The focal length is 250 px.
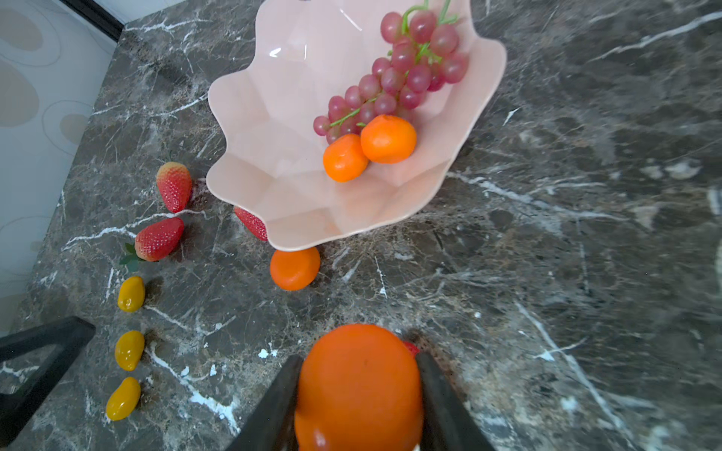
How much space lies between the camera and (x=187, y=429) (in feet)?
0.824

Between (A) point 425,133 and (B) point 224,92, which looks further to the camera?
(B) point 224,92

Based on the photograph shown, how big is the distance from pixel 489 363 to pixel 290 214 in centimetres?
18.3

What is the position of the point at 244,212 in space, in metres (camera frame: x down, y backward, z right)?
(-0.009, -0.248, -0.115)

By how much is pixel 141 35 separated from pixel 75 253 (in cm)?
38.8

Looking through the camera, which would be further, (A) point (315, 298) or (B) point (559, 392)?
(A) point (315, 298)

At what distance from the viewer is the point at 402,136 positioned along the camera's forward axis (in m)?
0.185

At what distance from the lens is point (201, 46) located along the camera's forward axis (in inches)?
15.76

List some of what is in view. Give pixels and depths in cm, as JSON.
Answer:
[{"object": "pink scalloped fruit bowl", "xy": [281, 98], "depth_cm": 27.3}]

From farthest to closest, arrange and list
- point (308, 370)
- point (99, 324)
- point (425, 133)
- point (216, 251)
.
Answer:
point (99, 324) → point (216, 251) → point (425, 133) → point (308, 370)

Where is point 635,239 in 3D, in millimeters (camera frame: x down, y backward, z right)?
(10, -166, 181)

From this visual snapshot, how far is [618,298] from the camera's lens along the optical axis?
0.162 m

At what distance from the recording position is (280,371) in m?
0.082

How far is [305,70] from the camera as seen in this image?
0.898ft

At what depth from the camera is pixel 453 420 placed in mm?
63

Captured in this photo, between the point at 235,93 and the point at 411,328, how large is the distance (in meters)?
0.267

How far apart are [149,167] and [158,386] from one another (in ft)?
0.918

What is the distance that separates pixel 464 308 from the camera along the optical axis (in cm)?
19.1
